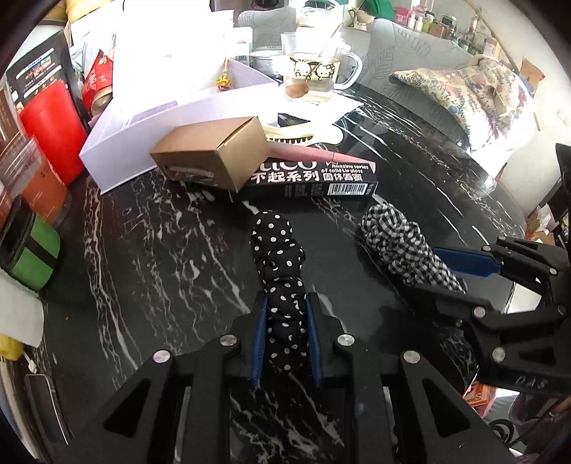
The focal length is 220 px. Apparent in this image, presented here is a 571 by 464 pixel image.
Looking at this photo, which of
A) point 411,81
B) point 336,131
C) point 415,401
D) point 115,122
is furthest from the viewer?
point 411,81

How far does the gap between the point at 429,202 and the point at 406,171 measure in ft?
0.15

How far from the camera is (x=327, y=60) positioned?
0.20 meters

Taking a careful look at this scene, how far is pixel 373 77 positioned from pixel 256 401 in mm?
722

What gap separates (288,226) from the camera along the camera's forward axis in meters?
0.14

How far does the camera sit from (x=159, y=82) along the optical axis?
0.860 feet

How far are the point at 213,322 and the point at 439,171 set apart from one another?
0.28 meters

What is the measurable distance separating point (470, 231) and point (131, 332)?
0.31 metres

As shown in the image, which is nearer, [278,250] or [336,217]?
[278,250]

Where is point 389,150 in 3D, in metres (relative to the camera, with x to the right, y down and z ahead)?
(0.123, -0.106, 0.220)

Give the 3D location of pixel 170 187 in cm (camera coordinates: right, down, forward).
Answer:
(-10.7, -5.1, 18.1)

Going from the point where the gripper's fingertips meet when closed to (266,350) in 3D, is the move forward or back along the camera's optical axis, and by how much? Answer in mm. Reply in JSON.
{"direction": "back", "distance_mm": 31}

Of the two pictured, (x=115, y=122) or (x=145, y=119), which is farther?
(x=115, y=122)

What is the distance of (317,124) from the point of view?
7.96 inches

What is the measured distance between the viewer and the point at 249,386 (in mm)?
66

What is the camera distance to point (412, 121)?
0.28 m

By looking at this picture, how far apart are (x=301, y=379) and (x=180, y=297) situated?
91 millimetres

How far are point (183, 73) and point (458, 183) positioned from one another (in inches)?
18.15

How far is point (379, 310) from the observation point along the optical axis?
127mm

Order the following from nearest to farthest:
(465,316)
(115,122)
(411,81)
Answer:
(465,316), (115,122), (411,81)

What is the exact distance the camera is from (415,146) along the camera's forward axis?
9.21 inches

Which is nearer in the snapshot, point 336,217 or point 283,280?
point 283,280

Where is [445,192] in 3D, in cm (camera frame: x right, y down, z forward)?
(17.7, -5.4, 19.0)

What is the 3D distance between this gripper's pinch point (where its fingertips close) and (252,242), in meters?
0.04

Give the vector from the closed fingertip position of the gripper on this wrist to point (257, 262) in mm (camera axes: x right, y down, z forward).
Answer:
(-17, -22, 3)

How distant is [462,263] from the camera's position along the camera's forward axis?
0.12 metres

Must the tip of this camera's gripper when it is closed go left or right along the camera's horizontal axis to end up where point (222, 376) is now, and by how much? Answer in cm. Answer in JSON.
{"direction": "left", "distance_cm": 2.0}
